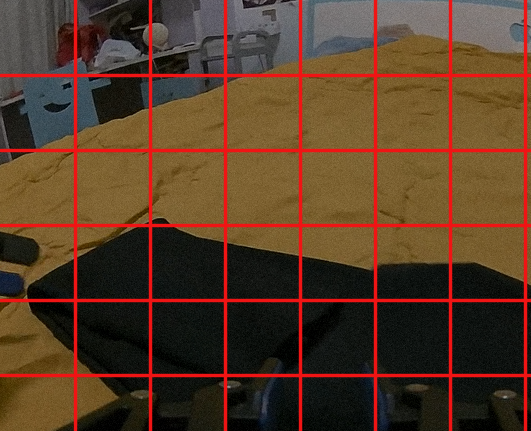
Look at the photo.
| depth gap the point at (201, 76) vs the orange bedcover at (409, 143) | 1266 millimetres |
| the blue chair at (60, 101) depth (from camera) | 1761 millimetres |
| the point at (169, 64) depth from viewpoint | 2073 millimetres |
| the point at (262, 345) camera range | 251 millimetres |
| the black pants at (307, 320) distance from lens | 260 millimetres |
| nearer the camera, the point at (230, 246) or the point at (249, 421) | The point at (249, 421) |
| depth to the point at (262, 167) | 620 millimetres |
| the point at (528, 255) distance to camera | 323 millimetres |
